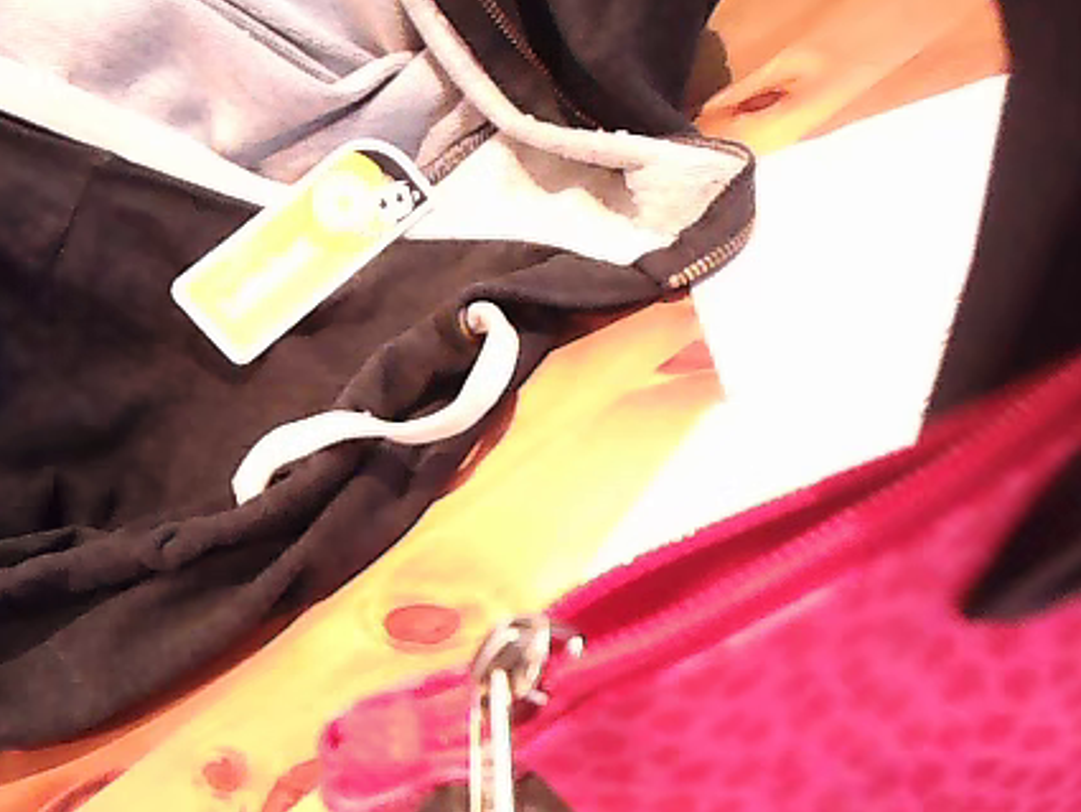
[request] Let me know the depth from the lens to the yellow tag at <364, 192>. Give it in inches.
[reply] It's about 16.4 in away.
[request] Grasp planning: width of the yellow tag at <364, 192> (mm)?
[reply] Maybe 36 mm.
